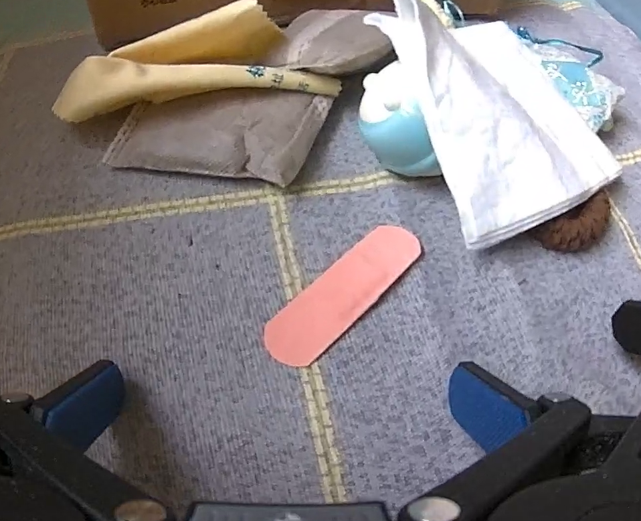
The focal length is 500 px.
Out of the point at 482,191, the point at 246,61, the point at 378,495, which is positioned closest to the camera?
the point at 378,495

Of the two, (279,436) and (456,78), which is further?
(456,78)

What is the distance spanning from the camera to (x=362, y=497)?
0.433 ft

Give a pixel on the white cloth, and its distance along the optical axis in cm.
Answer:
(500, 114), 16.9 cm

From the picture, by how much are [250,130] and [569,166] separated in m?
0.129

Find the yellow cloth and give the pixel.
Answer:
(166, 80)

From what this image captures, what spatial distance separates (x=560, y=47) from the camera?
0.273 metres

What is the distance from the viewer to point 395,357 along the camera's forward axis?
0.158m

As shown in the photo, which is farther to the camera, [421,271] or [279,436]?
[421,271]

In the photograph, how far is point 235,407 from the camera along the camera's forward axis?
0.145 m

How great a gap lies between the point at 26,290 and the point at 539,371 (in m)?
0.185

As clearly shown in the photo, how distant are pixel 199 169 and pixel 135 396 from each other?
9.1cm

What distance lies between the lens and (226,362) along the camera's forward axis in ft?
0.503

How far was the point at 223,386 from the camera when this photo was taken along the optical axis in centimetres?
14.8

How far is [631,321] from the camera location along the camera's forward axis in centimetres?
14.1

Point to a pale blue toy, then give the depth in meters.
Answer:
(393, 134), 0.176 meters

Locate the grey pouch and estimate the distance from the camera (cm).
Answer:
(226, 127), 19.1 cm

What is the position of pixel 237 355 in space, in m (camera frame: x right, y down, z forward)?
(-0.026, 0.030, 0.155)

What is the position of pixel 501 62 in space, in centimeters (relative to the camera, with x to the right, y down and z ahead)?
(8.4, -8.9, 20.4)

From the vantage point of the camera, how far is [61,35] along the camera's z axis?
0.833 feet

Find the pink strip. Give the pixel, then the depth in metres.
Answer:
(343,294), 0.168 metres

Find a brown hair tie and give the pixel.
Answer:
(577, 228)

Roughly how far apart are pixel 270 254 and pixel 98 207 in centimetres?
7.3
